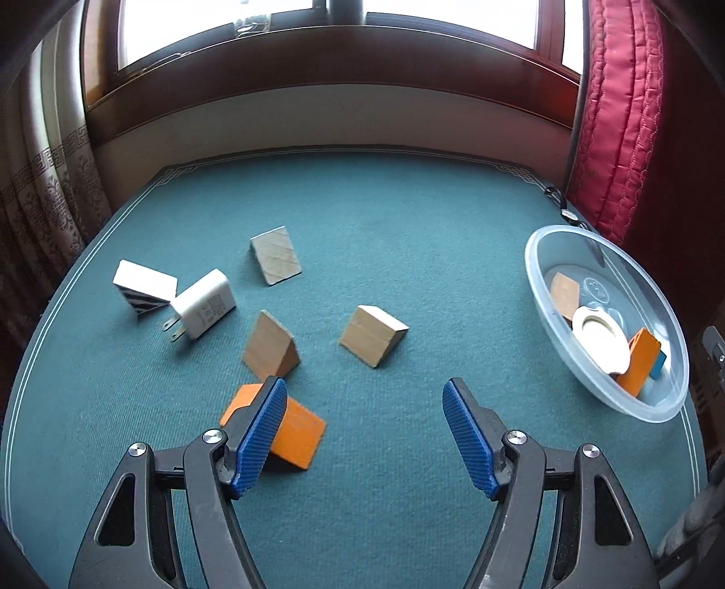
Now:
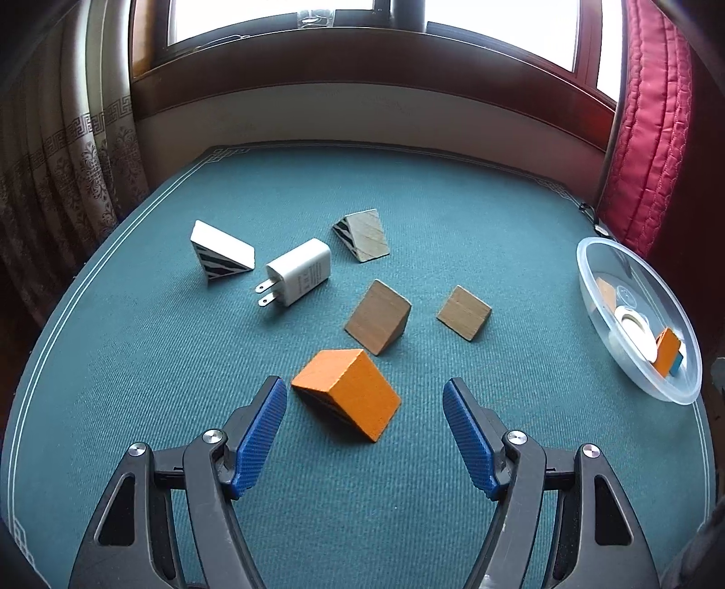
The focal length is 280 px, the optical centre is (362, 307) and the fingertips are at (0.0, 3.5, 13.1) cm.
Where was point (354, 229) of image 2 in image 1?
[260, 252]
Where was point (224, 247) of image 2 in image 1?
[145, 283]
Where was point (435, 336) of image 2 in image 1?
[335, 364]
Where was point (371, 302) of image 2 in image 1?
[260, 334]
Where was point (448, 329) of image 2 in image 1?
[351, 355]
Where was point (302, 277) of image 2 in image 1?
[201, 311]
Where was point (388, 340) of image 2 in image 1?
[277, 372]
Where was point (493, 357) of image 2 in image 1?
[402, 385]
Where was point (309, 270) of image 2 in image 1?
[207, 303]
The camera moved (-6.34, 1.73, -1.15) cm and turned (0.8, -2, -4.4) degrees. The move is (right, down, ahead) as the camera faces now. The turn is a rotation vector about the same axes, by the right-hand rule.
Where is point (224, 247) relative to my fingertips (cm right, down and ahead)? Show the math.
Match in image 1: (145, 283)
Lens distortion: too large to triangulate
Estimated depth ≈ 20.1 cm
Right of the camera ≈ -11.0 cm
Down from the camera ≈ -4.8 cm
From the fingertips = (right, down, depth) - fingertips = (-11.0, -4.8, 20.1) - (0.0, 3.5, 13.1) = (-11.0, -8.3, 7.0) cm
Would closing now pinch that exact spot? no
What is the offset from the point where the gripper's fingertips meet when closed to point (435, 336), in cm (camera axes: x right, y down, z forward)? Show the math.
Match in image 1: (335, 364)
Lens distortion: small
Corrected for the turn = (335, 364) rotated by (-0.8, 2, 4.4) degrees = (340, 366)
Disparity in x = 340 - 435 = -95 px
Pixels from centre = 340 - 362 = -22 px
Depth = (focal length × move right - pixels from centre × move ahead) / disparity = (280 × (-6.34) - (-22) × (-1.15)) / (-95) = (-1775.2 - 25.3) / (-95) = -1800.5 / (-95) = 19.0 cm
Right of the camera ≈ 5.1 cm
Down from the camera ≈ 2.1 cm
From the fingertips = (right, down, depth) - fingertips = (5.1, 2.1, 19.0) - (0.0, 3.5, 13.1) = (5.1, -1.4, 5.9) cm
Would closing now pinch that exact spot? no
